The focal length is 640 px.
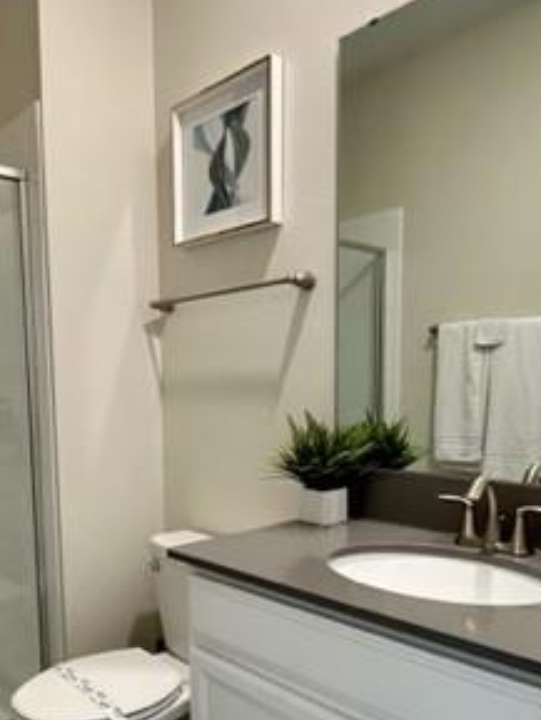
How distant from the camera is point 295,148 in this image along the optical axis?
5.68 feet

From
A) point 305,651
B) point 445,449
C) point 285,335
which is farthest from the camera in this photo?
point 285,335

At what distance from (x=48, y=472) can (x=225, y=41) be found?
1.34 metres

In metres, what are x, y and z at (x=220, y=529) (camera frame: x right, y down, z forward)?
(-0.16, 0.53, 1.89)

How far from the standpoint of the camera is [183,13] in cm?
204

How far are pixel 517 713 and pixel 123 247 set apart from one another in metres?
1.68

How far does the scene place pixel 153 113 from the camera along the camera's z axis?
214cm

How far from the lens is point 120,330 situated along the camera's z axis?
6.65 feet

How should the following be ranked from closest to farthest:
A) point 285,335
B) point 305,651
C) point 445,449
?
point 305,651
point 445,449
point 285,335

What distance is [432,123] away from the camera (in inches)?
59.7

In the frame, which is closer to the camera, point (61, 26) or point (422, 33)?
point (422, 33)

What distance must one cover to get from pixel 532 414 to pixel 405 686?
0.65 m

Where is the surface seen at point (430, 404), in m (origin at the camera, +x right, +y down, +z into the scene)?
(0.34, 0.11, 1.47)

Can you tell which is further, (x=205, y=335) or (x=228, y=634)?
(x=205, y=335)

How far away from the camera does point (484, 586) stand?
1.20m

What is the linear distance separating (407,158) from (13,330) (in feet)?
4.24

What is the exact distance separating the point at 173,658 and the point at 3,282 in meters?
1.32

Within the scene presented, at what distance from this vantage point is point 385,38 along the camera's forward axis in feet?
5.15

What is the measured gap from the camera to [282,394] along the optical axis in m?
1.73

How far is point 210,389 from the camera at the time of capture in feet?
6.34

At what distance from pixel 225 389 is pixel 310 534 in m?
0.63

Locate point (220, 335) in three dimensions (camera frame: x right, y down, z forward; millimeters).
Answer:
(-159, -59, 1906)
